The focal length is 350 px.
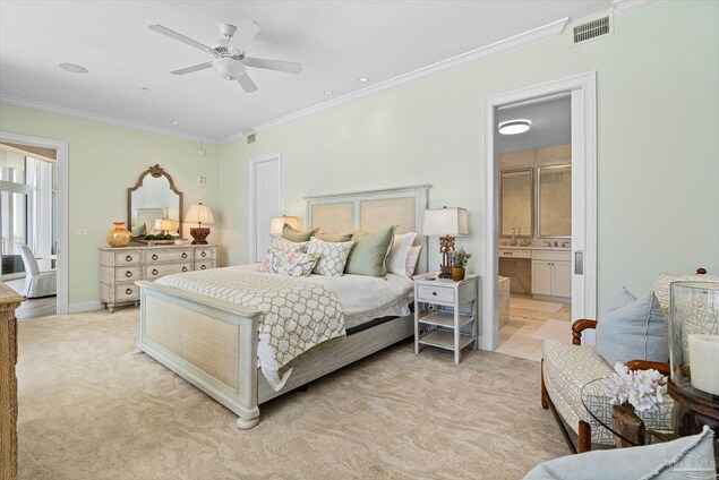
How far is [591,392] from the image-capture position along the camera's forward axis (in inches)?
54.7

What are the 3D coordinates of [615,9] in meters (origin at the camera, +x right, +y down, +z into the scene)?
(1.99, -1.79, 2.69)

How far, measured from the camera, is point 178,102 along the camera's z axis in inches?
180

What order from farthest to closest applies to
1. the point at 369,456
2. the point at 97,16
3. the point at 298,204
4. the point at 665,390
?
1. the point at 298,204
2. the point at 97,16
3. the point at 369,456
4. the point at 665,390

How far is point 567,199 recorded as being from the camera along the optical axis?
5773 mm

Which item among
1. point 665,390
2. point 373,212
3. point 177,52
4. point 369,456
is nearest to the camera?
point 665,390

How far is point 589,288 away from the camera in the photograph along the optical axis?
2823 mm

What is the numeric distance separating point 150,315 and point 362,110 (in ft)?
10.5

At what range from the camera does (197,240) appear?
5965mm

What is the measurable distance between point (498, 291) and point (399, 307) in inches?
48.0

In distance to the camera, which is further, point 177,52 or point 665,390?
point 177,52

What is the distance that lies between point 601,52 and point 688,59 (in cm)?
55

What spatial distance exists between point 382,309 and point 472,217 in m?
1.28

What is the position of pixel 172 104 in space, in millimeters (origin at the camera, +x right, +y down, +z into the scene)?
(-2506, -1815, 4644)

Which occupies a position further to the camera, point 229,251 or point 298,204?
point 229,251

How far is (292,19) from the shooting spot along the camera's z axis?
2807 millimetres

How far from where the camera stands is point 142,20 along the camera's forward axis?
2.81 metres

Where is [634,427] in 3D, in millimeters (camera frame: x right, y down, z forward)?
(877, 598, 1100)

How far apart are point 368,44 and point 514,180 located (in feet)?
14.0

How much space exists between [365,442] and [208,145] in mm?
6016

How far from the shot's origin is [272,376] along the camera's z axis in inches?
82.8

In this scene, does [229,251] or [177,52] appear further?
[229,251]

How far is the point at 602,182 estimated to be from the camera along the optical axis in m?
2.77
